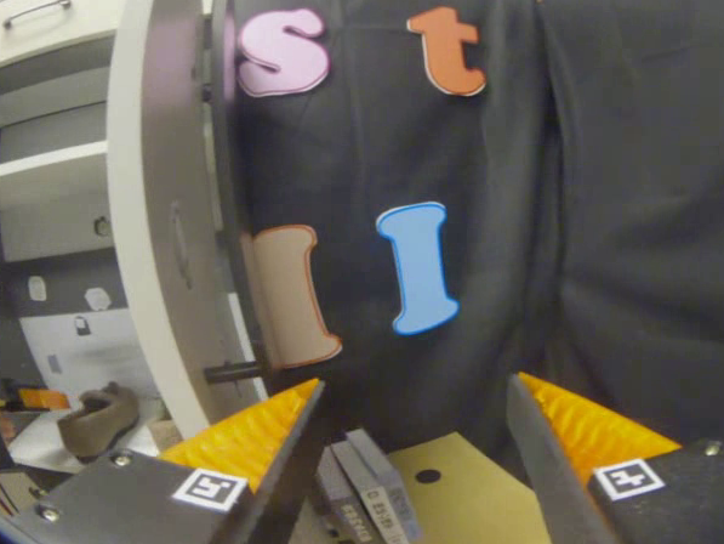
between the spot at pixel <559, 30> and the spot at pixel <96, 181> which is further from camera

the spot at pixel <559, 30>

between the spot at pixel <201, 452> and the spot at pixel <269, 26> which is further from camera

the spot at pixel <269, 26>

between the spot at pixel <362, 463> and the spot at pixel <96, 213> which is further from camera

the spot at pixel <96, 213>

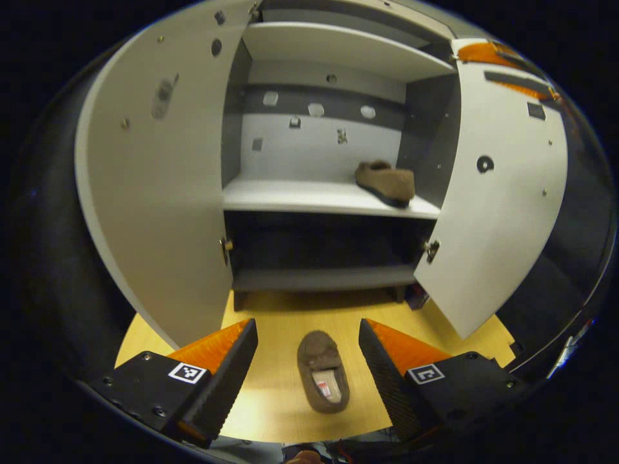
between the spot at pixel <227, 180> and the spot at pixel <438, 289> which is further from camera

the spot at pixel <227, 180>

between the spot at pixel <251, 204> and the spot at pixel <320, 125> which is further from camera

the spot at pixel <320, 125>

